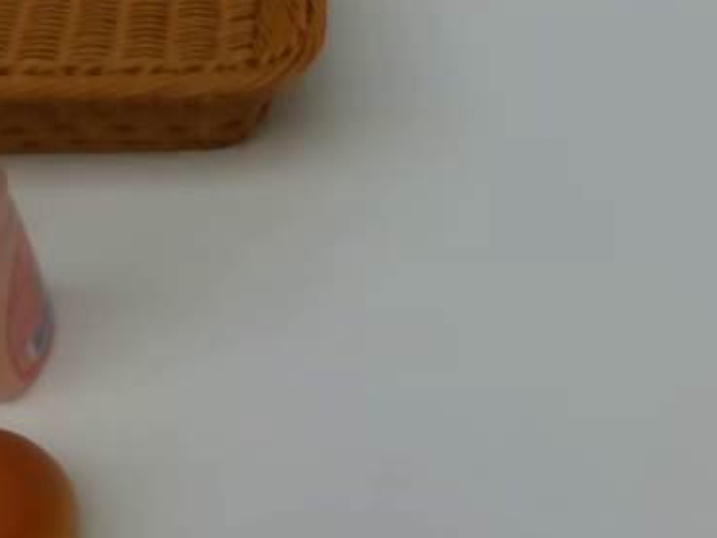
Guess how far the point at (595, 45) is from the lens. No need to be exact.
0.60 m

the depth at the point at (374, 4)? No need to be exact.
0.62 m

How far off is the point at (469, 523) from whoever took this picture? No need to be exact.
0.42 m

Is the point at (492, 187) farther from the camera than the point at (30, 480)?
yes

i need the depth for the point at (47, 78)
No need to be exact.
0.49 m

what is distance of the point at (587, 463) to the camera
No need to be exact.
0.44 m

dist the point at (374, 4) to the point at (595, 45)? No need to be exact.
0.12 m

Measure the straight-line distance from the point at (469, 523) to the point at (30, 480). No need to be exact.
0.15 m

